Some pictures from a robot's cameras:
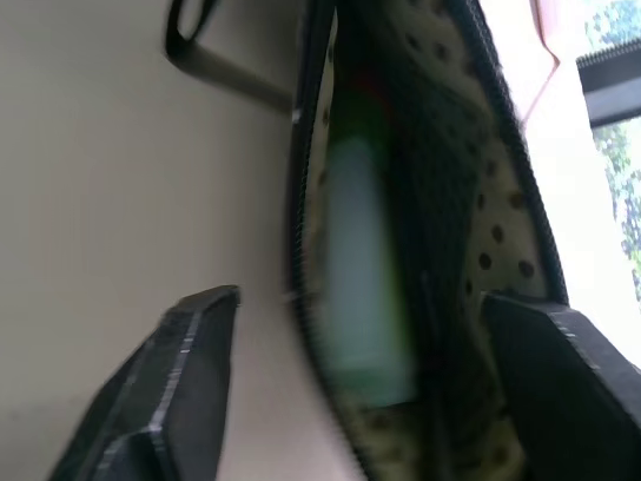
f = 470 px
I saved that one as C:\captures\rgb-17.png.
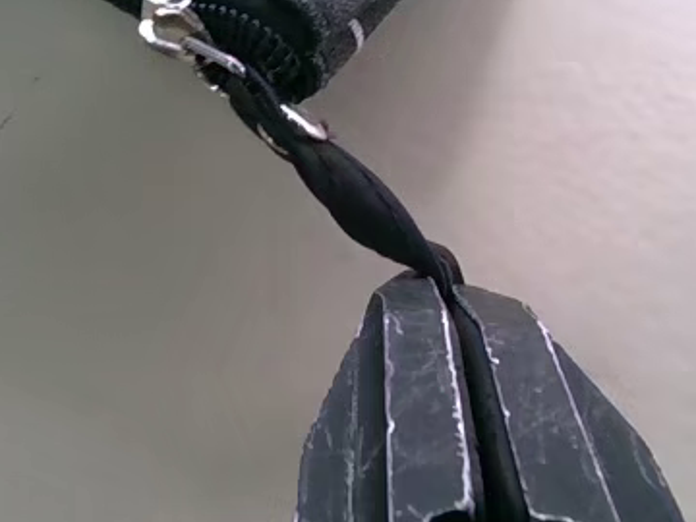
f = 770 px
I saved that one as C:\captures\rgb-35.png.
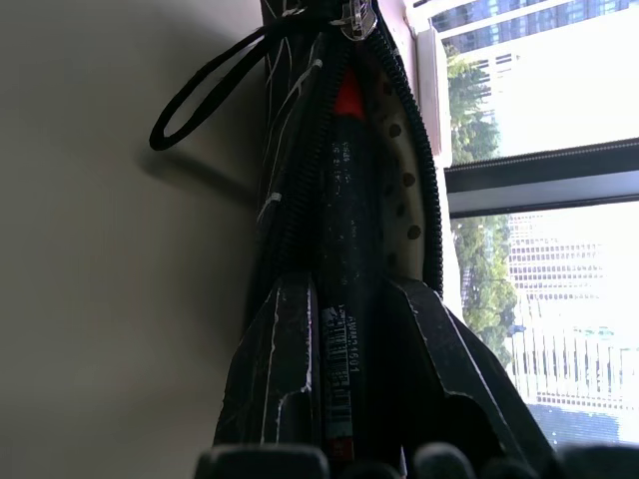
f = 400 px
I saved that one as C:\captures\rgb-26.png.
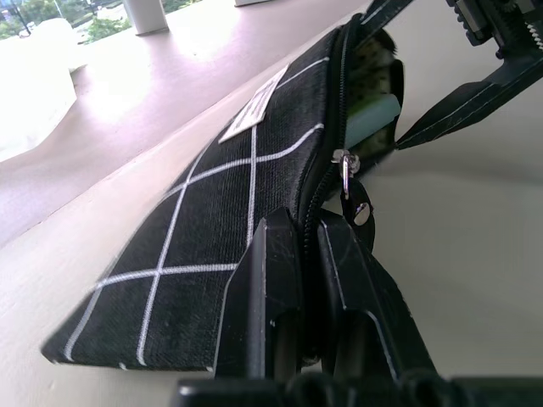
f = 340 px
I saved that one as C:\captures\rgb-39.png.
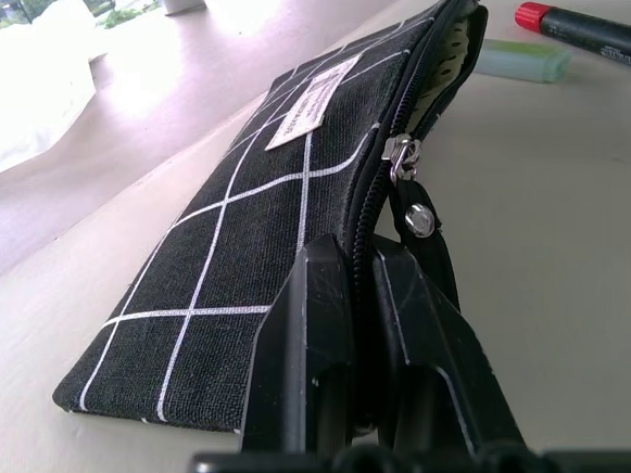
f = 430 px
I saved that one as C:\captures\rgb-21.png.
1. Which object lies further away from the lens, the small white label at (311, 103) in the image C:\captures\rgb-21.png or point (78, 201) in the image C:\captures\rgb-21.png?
point (78, 201) in the image C:\captures\rgb-21.png
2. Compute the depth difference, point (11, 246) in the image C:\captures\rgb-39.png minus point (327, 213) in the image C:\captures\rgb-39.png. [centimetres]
8.8
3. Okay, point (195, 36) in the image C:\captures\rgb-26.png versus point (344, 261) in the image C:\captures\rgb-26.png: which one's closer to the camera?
point (344, 261) in the image C:\captures\rgb-26.png
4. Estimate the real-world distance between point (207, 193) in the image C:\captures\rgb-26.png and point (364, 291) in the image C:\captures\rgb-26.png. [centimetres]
9.6
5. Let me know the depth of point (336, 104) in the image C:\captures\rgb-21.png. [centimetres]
14.4
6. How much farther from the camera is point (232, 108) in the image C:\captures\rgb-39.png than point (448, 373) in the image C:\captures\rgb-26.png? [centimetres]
20.8
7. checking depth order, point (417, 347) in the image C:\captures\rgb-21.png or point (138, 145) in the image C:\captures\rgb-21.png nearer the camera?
point (417, 347) in the image C:\captures\rgb-21.png
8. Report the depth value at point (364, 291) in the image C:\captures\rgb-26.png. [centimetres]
8.4
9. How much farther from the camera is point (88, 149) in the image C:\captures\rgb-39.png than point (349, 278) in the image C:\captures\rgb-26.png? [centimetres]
16.1
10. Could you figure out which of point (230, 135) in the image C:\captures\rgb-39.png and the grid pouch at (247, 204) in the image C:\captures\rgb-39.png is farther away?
point (230, 135) in the image C:\captures\rgb-39.png
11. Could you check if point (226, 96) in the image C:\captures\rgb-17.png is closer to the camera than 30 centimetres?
Yep
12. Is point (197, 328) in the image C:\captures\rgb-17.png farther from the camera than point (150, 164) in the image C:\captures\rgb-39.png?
Nope
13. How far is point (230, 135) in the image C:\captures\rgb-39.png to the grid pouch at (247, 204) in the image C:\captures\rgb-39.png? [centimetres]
4.8
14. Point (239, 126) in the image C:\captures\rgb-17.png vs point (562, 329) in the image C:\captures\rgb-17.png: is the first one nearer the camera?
Nope
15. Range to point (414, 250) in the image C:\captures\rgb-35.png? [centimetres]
9.1
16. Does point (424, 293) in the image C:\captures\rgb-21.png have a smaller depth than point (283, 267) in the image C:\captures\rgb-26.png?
Yep
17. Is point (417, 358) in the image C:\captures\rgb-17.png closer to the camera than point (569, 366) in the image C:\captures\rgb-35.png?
Nope
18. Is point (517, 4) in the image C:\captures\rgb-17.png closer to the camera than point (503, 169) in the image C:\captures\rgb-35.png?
Nope
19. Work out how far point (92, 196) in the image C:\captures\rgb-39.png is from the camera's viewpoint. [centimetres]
20.2
